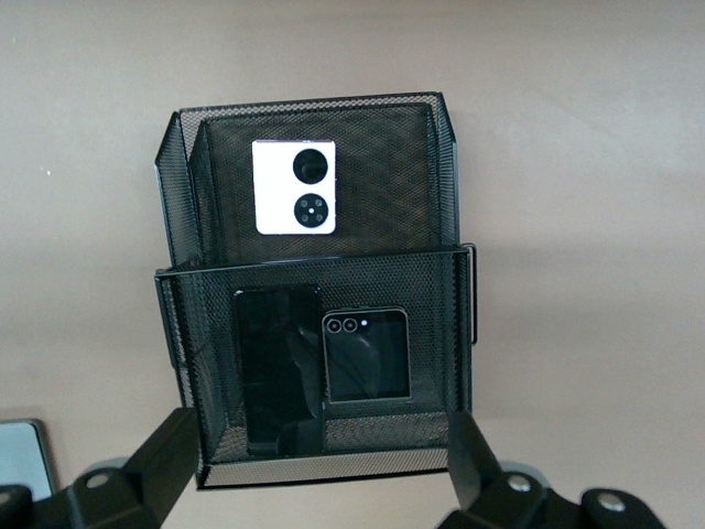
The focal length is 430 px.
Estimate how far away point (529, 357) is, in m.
0.514
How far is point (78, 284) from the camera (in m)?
0.487
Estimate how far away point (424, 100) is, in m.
0.454
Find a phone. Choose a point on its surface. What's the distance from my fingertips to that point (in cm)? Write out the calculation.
Where the fingertips would meet: pixel (327, 421), depth ≈ 16.4 cm
Phone: pixel (280, 344), depth ≈ 36.2 cm
Forward = object depth − fingertip depth = 36.2 − 16.4 = 19.8 cm
Right of the fingertips ≈ -5.3 cm
Down from the fingertips ≈ 0.7 cm
Total distance = √(forward² + right² + down²) = √(19.8² + (-5.3)² + 0.7²) = 20.5 cm
